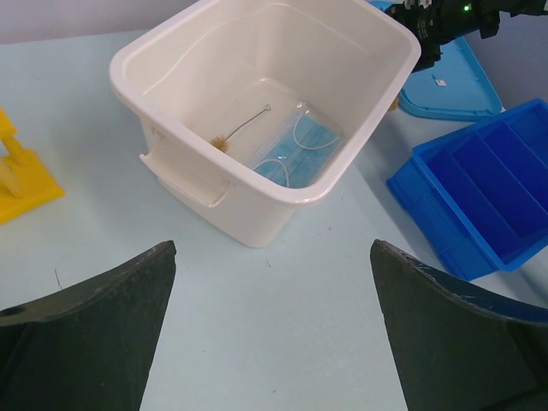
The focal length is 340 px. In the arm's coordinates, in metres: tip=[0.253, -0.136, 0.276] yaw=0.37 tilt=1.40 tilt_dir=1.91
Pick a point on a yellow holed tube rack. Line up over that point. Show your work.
Yellow holed tube rack: pixel (27, 186)
Where the gripper would land: (227, 338)
Offset right in the picture ≈ -0.248 m
Offset up in the picture ≈ 0.158 m
Picture right, in the arm's axes = (cos(yaw), sin(yaw)) = (cos(0.37), sin(0.37)) = (0.932, 0.362)
Picture up, in the arm's axes = (-sin(yaw), cos(yaw)) = (-0.362, 0.932)
Move = offset right × picture right + offset up × picture up = -0.248 × (0.932, 0.362) + 0.158 × (-0.362, 0.932) = (-0.288, 0.057) m
Target = tip + move = (0.253, -0.136) + (-0.288, 0.057) = (-0.035, -0.079) m
Distance to move = √((-0.288)² + 0.057²) = 0.294 m
Lined up before the move (within 0.02 m)? 0.294 ≥ 0.02, so no
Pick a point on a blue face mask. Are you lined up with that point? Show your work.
Blue face mask: pixel (301, 149)
Where the gripper would land: (227, 338)
Offset right in the picture ≈ 0.095 m
Offset up in the picture ≈ 0.279 m
Picture right, in the arm's axes = (cos(yaw), sin(yaw)) = (cos(0.37), sin(0.37)) = (0.932, 0.362)
Picture up, in the arm's axes = (-sin(yaw), cos(yaw)) = (-0.362, 0.932)
Move = offset right × picture right + offset up × picture up = 0.095 × (0.932, 0.362) + 0.279 × (-0.362, 0.932) = (-0.012, 0.294) m
Target = tip + move = (0.253, -0.136) + (-0.012, 0.294) = (0.241, 0.158) m
Distance to move = √((-0.012)² + 0.294²) = 0.294 m
Lined up (within 0.02 m)? 0.294 ≥ 0.02, so no
